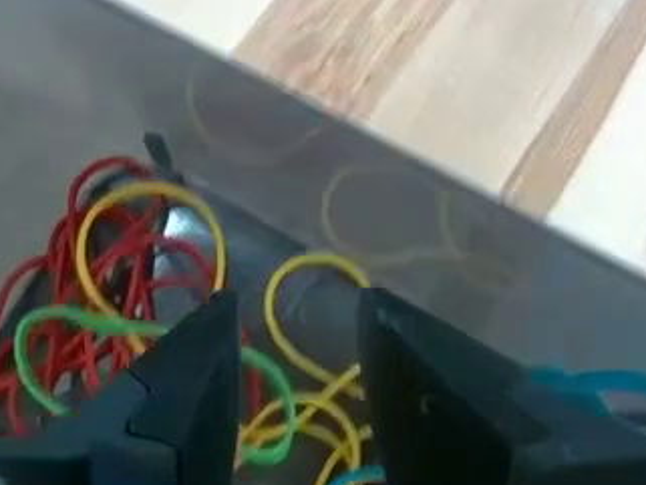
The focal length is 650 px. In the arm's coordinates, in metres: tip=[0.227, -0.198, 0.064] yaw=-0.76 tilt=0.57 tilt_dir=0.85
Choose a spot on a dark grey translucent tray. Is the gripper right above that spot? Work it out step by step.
Dark grey translucent tray: at (51, 75)
Where the gripper would land: (291, 332)
Error right in the image ≈ -0.074 m
Error up in the image ≈ 0.081 m
Image right, in the arm's axes = (cos(yaw), sin(yaw)) = (cos(-0.76), sin(-0.76)) = (0.725, -0.689)
Image up, in the arm's axes = (-sin(yaw), cos(yaw)) = (0.689, 0.725)
Move = error right × image right + error up × image up = -0.074 × (0.725, -0.689) + 0.081 × (0.689, 0.725) = (0.002, 0.110) m
New position = tip + move = (0.227, -0.198) + (0.002, 0.110) = (0.229, -0.088) m
Distance to move = √(0.002² + 0.110²) = 0.110 m
Lined up (within 0.02 m)? 0.110 ≥ 0.02, so no
